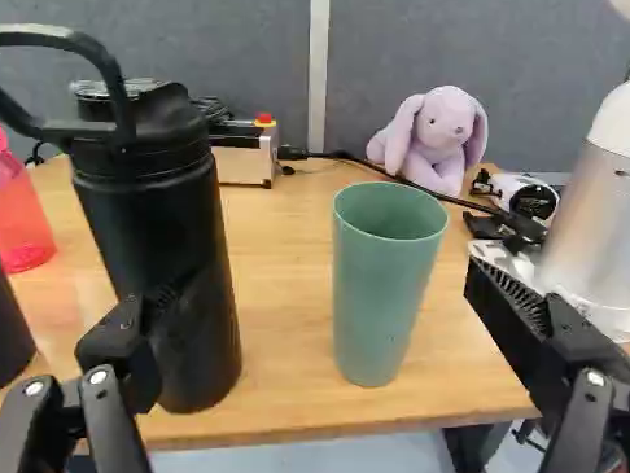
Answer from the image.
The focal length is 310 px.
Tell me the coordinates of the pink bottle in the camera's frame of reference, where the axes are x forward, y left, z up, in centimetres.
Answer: (34.5, 37.3, -6.3)
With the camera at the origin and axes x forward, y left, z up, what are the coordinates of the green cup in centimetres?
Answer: (28.2, -4.3, -3.0)
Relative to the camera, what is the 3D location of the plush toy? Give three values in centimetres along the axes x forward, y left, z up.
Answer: (58.2, -17.3, 10.3)
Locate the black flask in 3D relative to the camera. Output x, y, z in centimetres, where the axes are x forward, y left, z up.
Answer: (15.3, 9.8, 1.2)
